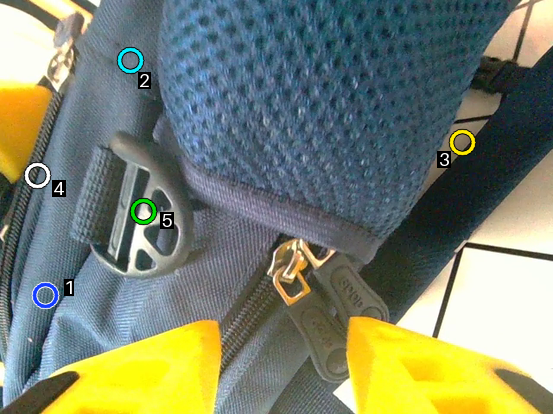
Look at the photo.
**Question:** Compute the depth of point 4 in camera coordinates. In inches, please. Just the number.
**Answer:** 4.5

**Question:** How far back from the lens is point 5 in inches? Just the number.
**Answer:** 3.2

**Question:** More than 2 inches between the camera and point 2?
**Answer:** yep

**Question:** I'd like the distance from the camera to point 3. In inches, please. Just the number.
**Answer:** 10.3

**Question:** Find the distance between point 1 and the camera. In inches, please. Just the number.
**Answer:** 4.4

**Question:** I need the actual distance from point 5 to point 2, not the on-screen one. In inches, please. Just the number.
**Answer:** 1.9

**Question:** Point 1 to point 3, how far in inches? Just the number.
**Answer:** 10.9

